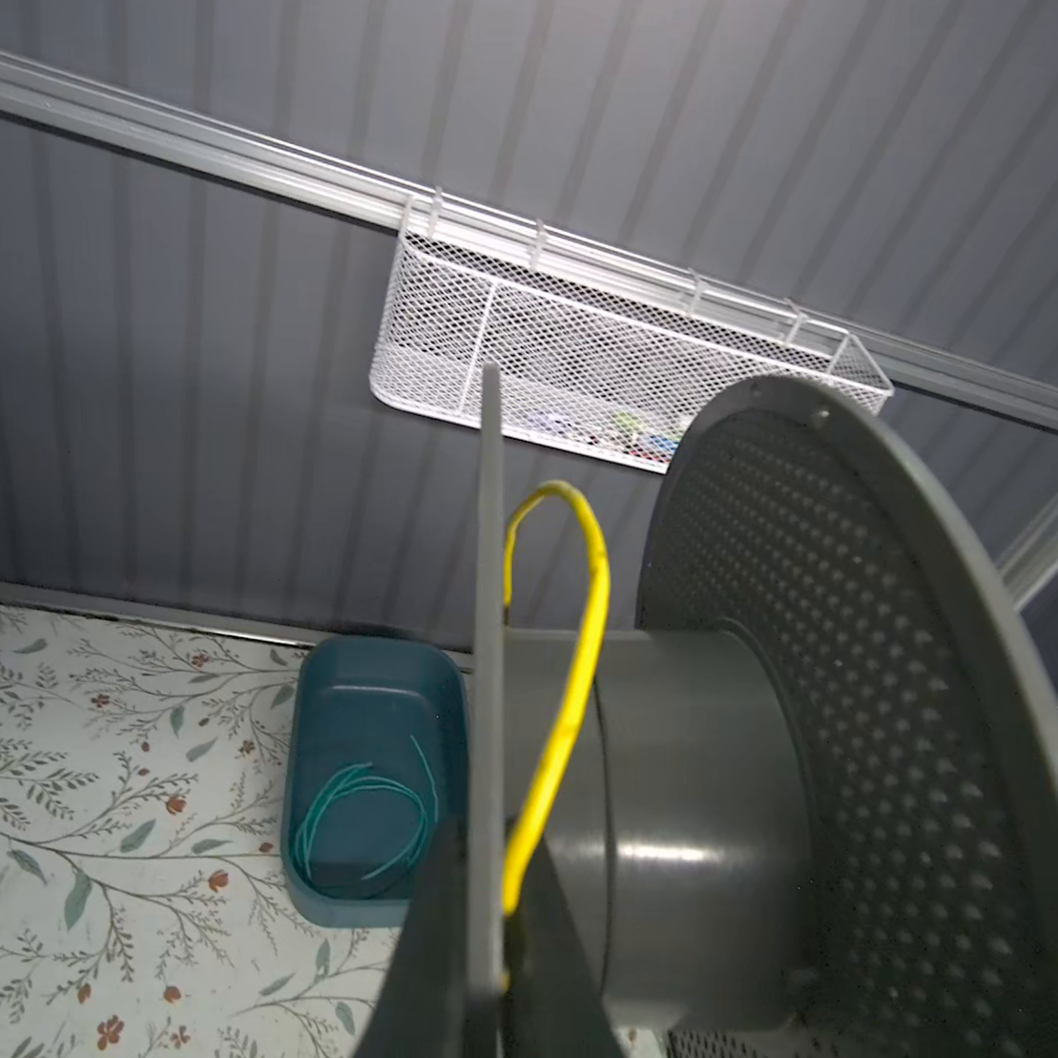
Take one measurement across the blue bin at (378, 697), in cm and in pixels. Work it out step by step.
Real size ≈ 24.7 cm
Edge pixels: (367, 925), (385, 638)
Size in pixels = √((385 − 367)² + (925 − 638)²) = 288 px
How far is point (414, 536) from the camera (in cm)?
70.3
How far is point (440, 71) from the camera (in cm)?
46.9
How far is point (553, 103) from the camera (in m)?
0.484
